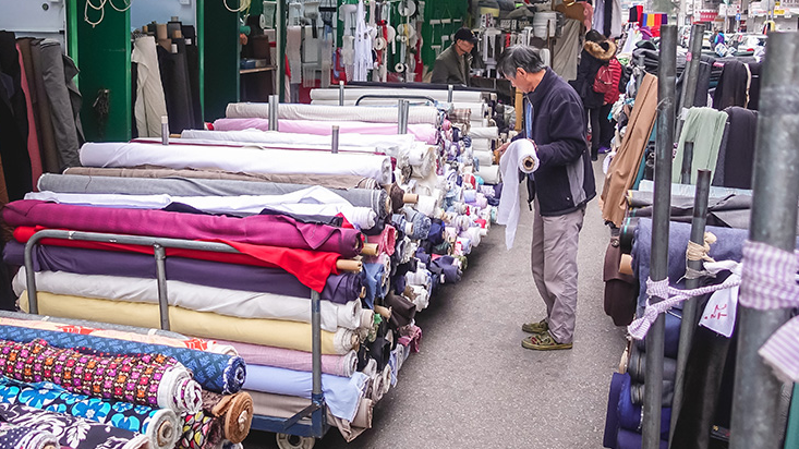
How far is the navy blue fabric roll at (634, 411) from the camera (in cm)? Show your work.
Endpoints: (628, 375), (628, 430)
Actual size ≈ 20.2 cm
Size in the image = 430 - 375 = 55 px
Focal length ≈ 770 px
Distance = focal length · actual size / size in the image = 770 · 20.2 / 55 = 282.8 cm
